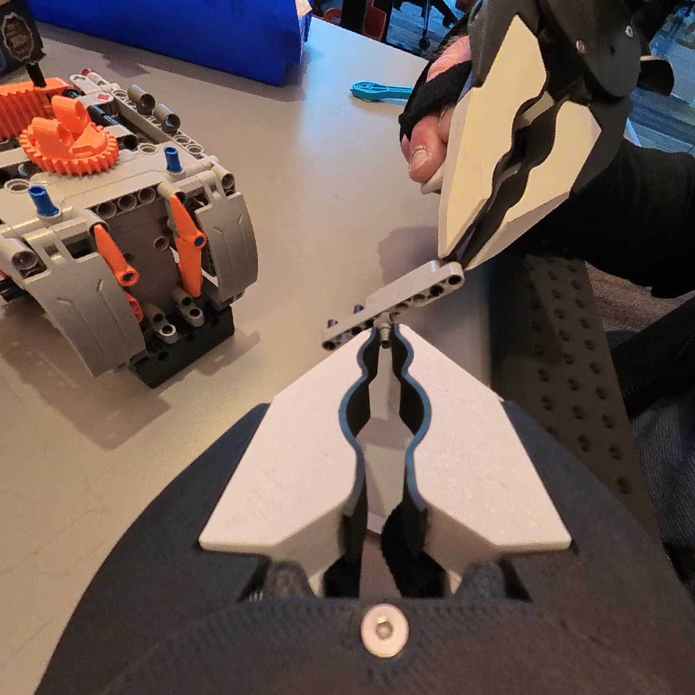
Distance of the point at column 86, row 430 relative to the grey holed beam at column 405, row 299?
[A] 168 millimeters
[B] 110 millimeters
[A] 168 millimeters
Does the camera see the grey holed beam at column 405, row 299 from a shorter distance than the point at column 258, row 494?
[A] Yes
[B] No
[B] No
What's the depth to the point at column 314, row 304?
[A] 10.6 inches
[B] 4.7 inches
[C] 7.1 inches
[A] 10.6 inches
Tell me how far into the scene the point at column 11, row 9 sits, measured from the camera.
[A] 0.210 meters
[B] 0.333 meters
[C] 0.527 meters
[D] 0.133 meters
[B] 0.333 meters
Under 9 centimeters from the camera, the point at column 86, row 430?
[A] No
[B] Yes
[A] No
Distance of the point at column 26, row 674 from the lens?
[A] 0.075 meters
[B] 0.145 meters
[B] 0.145 meters
